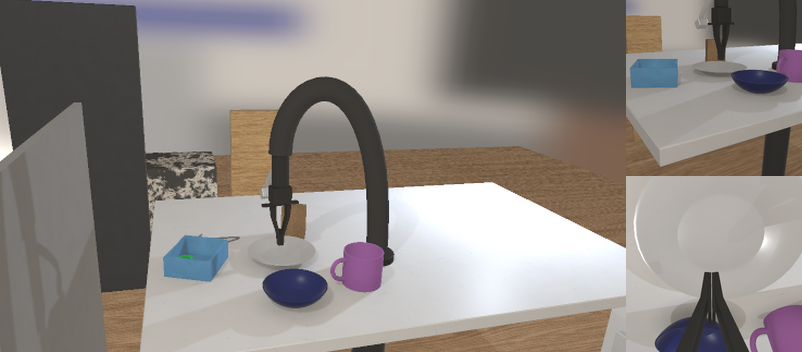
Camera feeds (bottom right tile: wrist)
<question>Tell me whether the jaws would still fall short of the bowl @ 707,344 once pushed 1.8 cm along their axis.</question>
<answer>Yep.</answer>
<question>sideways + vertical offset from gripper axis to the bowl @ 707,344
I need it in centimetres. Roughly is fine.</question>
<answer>1 cm to the left / 22 cm down.</answer>
